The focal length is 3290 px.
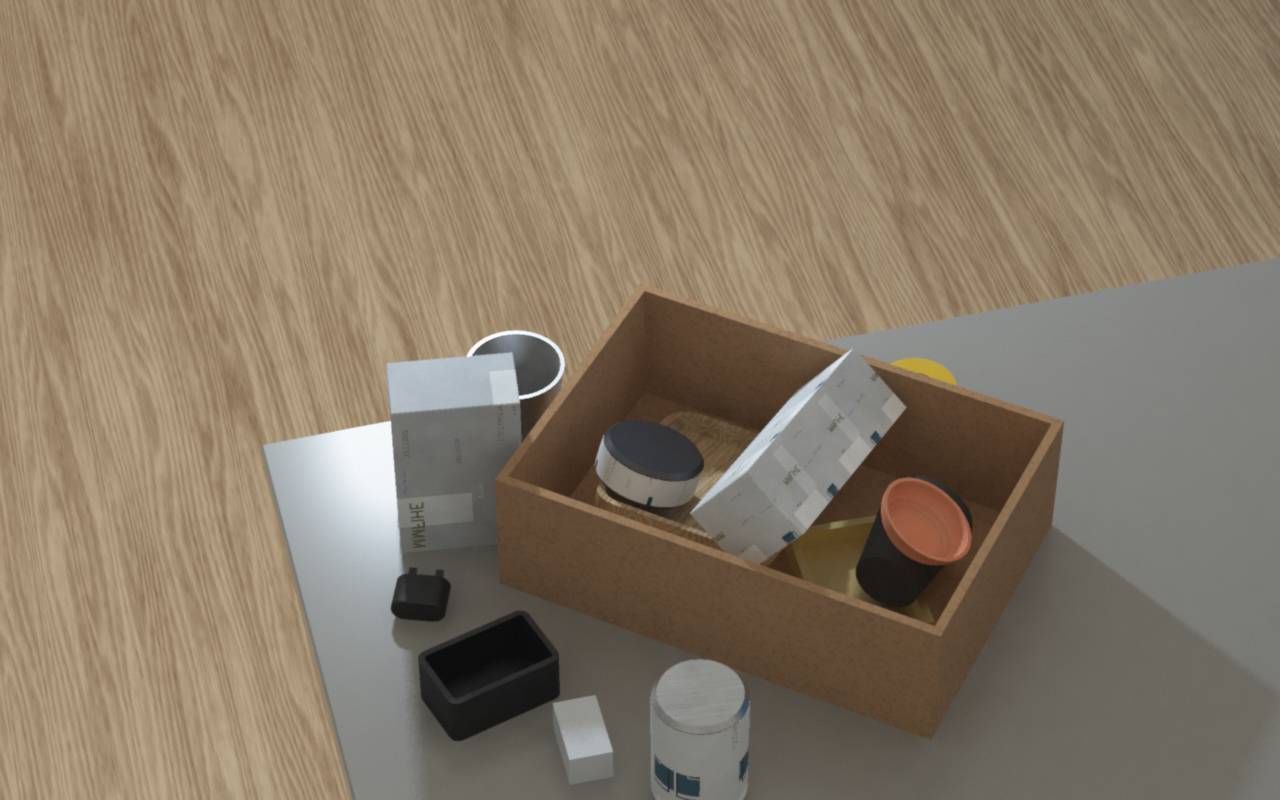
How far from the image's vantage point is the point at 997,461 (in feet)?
8.841

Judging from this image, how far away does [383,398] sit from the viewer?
4.196 meters

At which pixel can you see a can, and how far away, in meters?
(649, 464), 2.630 meters

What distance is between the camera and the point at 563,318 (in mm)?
4305

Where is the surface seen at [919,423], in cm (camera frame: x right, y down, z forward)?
(23.0, 1.9, 270.8)

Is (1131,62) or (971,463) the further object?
(1131,62)

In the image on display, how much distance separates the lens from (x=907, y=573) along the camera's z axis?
259.3 cm

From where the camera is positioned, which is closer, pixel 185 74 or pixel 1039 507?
pixel 1039 507

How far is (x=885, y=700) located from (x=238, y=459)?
1.720m

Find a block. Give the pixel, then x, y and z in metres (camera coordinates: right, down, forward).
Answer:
[583,739], at (-0.043, 0.260, 2.519)

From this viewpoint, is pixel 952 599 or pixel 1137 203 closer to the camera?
pixel 952 599

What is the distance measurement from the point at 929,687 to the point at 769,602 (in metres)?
0.139

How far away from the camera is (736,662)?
2.604 meters

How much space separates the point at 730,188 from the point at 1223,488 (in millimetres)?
1815

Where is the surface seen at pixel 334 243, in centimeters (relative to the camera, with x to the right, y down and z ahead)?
(-41.0, -21.0, 441.4)

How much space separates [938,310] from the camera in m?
4.313

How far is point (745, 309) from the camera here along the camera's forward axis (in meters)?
4.316

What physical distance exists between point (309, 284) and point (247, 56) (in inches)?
19.98

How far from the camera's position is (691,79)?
466.9 cm
